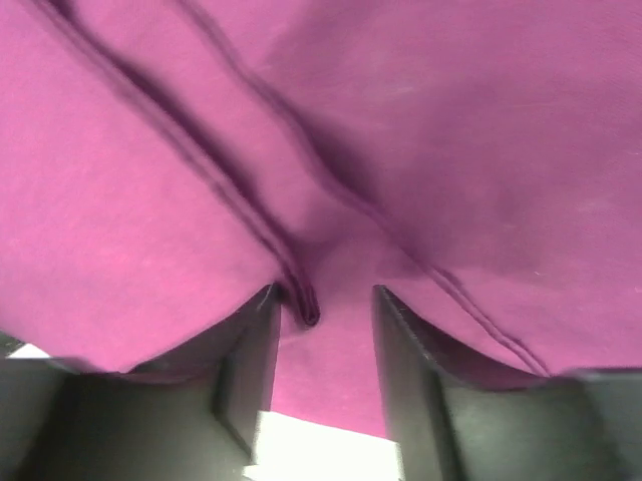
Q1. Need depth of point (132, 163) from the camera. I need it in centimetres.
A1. 15.3 cm, roughly.

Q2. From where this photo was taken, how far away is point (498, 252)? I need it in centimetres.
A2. About 14.6 cm.

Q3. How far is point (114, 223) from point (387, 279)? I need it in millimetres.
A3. About 117 mm, straight-line.

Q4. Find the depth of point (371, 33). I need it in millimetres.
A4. It's 113 mm away.

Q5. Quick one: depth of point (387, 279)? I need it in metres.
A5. I'd say 0.169 m.

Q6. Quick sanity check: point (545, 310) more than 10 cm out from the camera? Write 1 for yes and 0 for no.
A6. 1

